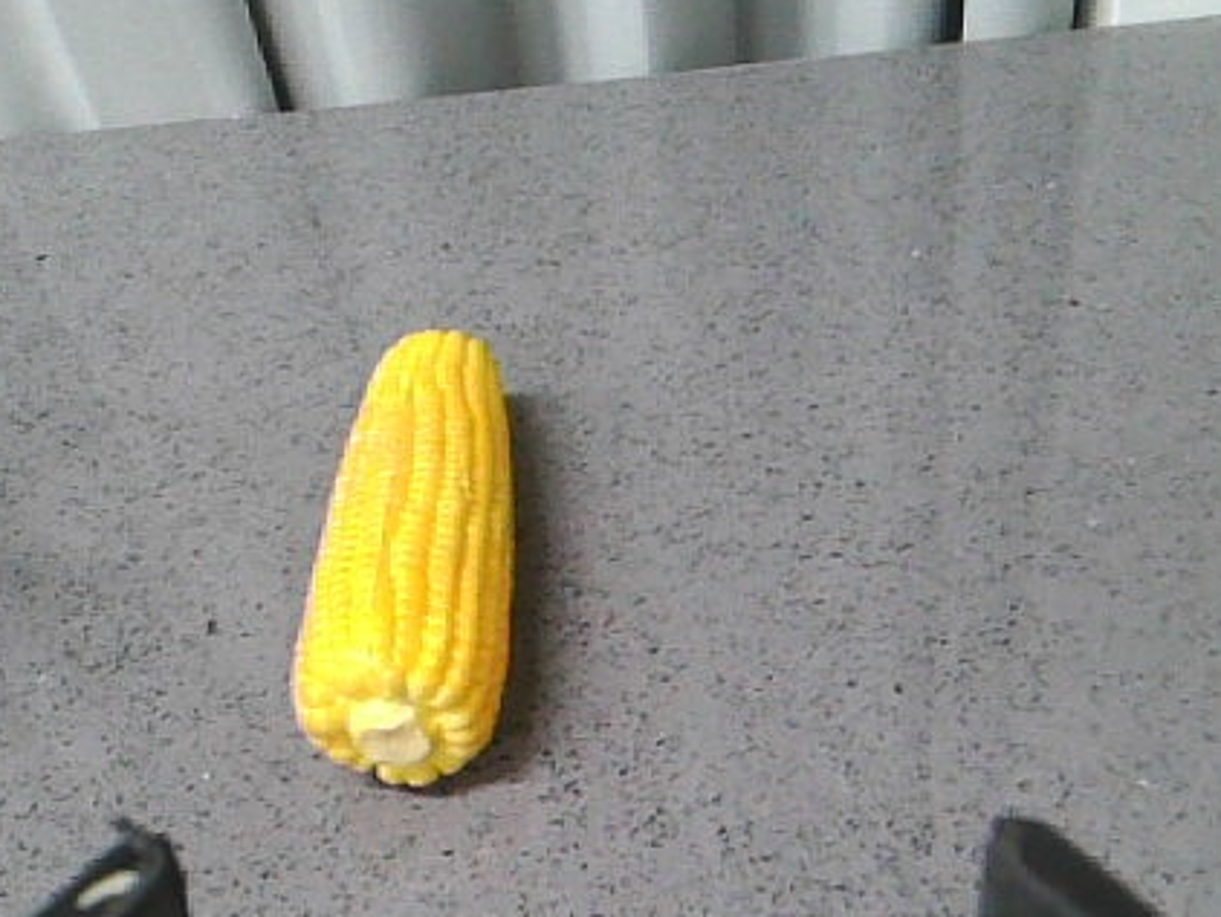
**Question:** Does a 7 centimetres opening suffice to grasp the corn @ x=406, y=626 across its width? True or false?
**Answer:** true

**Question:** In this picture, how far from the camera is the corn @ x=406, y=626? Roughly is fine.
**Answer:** ~33 centimetres

